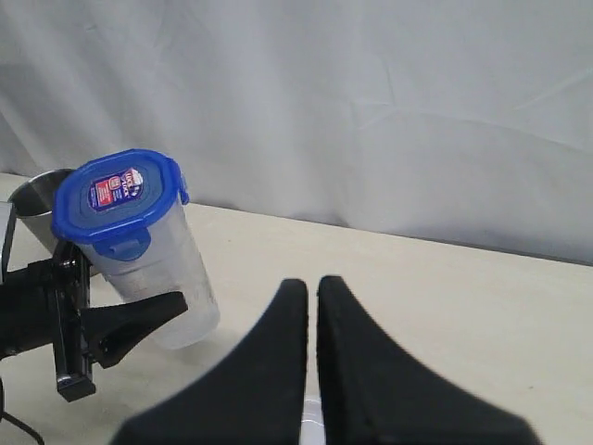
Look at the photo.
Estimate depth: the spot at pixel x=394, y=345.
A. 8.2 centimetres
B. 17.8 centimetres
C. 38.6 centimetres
A.
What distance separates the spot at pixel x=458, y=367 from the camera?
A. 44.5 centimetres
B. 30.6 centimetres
A.
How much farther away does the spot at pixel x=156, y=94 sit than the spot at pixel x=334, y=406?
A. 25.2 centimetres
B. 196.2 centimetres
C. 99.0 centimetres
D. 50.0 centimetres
D.
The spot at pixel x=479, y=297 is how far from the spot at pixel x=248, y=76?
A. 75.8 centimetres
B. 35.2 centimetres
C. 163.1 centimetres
B.
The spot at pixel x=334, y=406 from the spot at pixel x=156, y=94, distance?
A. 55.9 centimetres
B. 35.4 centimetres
A.
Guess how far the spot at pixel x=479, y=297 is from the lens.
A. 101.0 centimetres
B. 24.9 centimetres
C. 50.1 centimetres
C.
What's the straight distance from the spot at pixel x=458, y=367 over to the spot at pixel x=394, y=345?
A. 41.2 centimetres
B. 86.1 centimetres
A.
